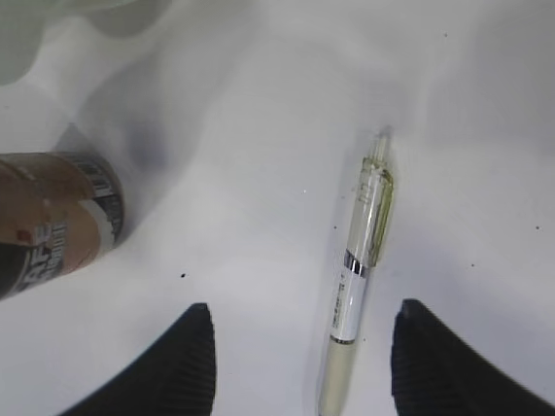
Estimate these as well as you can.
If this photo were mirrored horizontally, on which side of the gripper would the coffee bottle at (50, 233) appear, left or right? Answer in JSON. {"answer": "right"}
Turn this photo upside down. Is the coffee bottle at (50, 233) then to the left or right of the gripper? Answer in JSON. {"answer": "right"}
